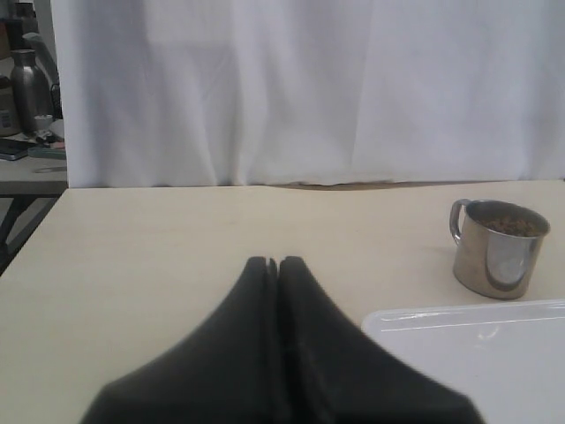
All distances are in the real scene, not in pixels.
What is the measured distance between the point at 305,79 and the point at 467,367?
1.368 feet

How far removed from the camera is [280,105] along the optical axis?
0.640 m

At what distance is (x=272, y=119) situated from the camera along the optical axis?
653 millimetres

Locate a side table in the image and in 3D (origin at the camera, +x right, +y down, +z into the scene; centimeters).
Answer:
(26, 159), at (-49.1, -6.4, 85.0)

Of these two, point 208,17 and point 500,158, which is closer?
point 208,17

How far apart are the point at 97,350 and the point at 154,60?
1.256 ft

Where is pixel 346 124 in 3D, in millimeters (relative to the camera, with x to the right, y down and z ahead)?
(100, -104, 660)

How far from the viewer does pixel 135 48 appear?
0.587 m

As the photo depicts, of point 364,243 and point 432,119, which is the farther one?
point 432,119

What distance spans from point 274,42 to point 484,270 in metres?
0.390

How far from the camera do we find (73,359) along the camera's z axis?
1.221ft

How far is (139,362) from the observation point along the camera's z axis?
0.371m

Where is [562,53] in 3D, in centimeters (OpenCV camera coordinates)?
(42.5, -20.9, 66.1)

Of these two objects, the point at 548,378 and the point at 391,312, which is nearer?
the point at 548,378

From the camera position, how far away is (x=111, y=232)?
0.566 meters

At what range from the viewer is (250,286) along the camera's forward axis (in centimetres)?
9.7

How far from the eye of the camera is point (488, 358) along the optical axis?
383 millimetres

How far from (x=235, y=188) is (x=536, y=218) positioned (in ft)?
1.364
